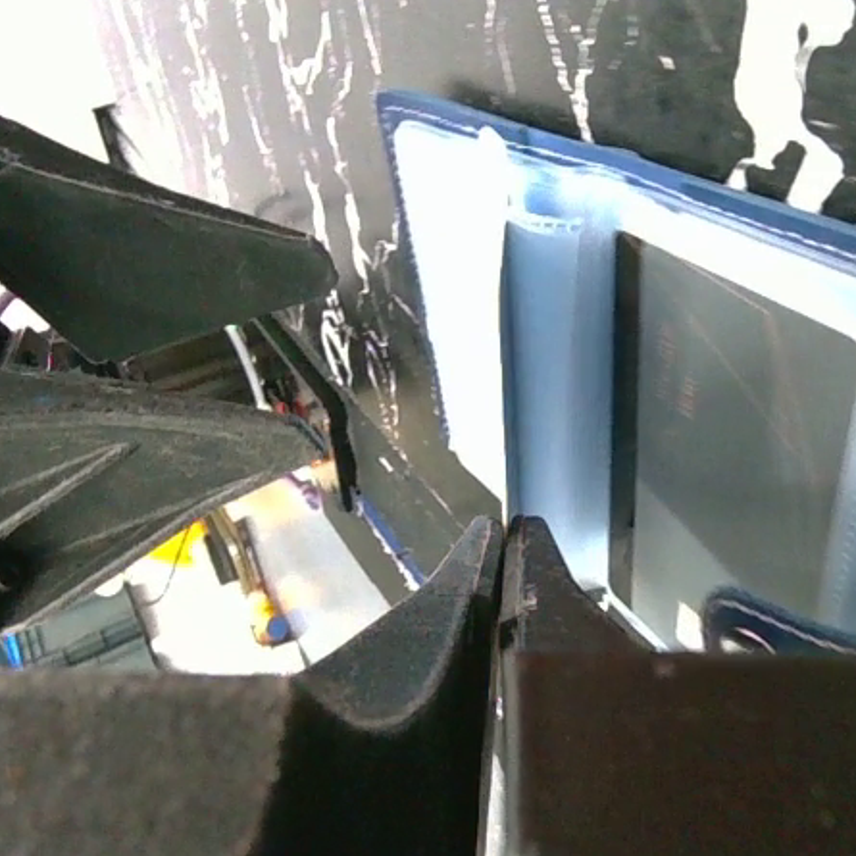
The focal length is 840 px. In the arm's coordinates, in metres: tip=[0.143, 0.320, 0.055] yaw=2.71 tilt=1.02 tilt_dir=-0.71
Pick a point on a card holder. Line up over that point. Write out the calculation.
Card holder: pixel (560, 185)
Where the gripper would land: (659, 464)
Offset right in the picture ≈ -0.024 m
Offset up in the picture ≈ 0.050 m
Picture right, in the arm's axes = (cos(yaw), sin(yaw)) = (cos(2.71), sin(2.71)) = (-0.908, 0.418)
Picture up, in the arm's axes = (-sin(yaw), cos(yaw)) = (-0.418, -0.908)
Move = offset right · picture right + offset up · picture up = -0.024 · (-0.908, 0.418) + 0.050 · (-0.418, -0.908) = (0.001, -0.055) m
Target = tip + move = (0.143, 0.320) + (0.001, -0.055) = (0.144, 0.265) m
Distance to move = √(0.001² + (-0.055)²) = 0.055 m
Already lined up (within 0.02 m)? 0.055 ≥ 0.02, so no
